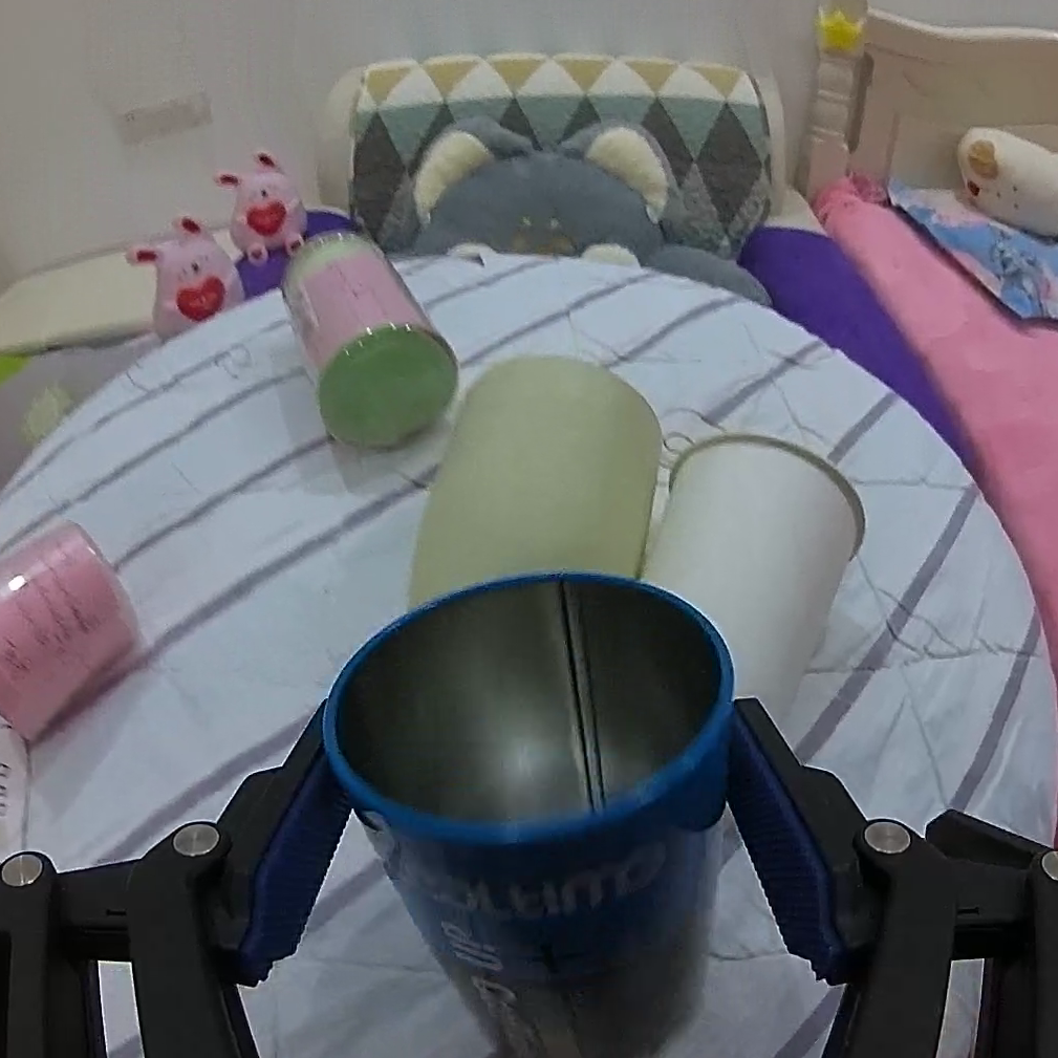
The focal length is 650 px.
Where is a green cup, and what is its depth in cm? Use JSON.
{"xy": [539, 493], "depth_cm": 18.7}
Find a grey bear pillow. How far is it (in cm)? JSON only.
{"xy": [551, 199], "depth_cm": 77.5}
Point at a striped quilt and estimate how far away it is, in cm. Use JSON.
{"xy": [216, 481], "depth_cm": 28.7}
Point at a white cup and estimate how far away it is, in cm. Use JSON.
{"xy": [749, 545], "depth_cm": 17.7}
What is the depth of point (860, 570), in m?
0.240
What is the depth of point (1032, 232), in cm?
74.0
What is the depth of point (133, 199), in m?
1.095
